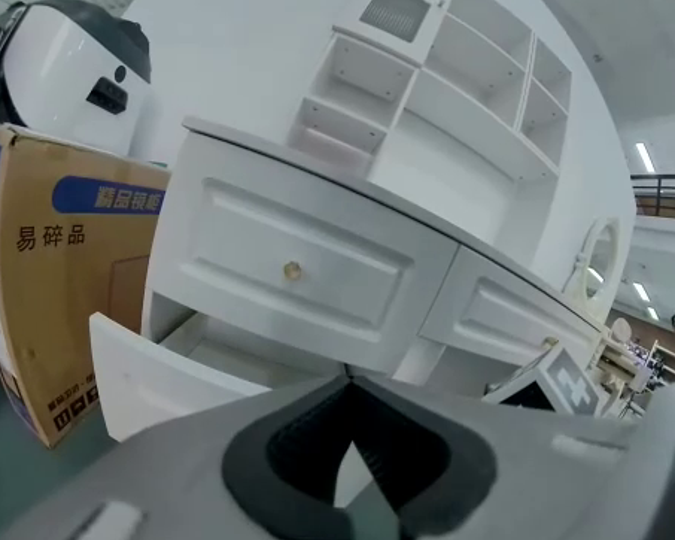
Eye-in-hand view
point (x=225, y=275) vs point (x=490, y=181) farther: point (x=490, y=181)
camera proximity point (x=523, y=187) vs point (x=532, y=152): point (x=532, y=152)
point (x=300, y=234) depth (from camera) (centimetres): 26
straight-line distance point (x=300, y=234) to point (x=449, y=157) (centimetres): 86
measured distance point (x=523, y=187) to point (x=225, y=275) (centimetres): 118
point (x=449, y=157) camera range (centimetres): 81
depth to point (x=377, y=369) (centimetres): 30
est. distance point (x=377, y=369) to point (x=532, y=152) (centimetres): 91
